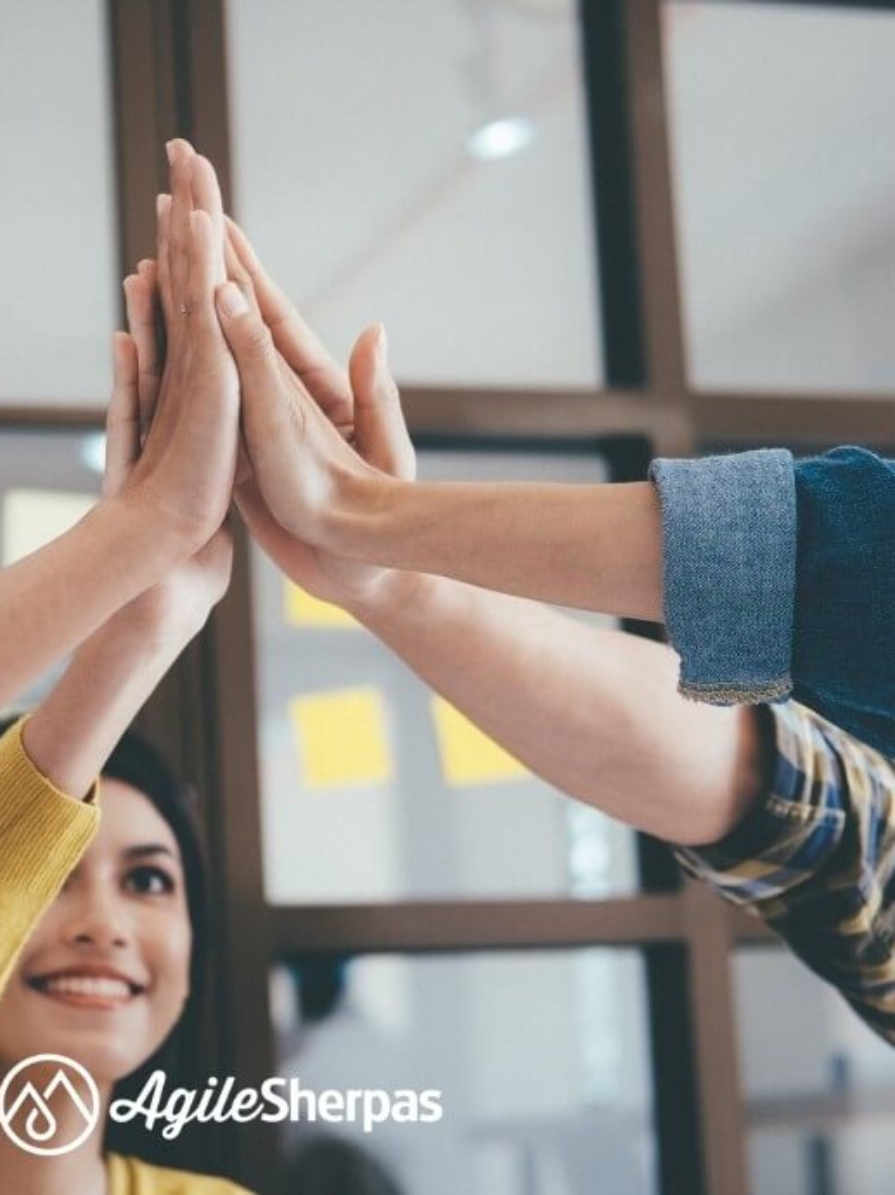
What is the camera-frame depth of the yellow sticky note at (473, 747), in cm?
212.3
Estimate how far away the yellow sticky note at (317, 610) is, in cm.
209.8
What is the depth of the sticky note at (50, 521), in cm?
200.8
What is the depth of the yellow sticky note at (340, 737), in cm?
209.2
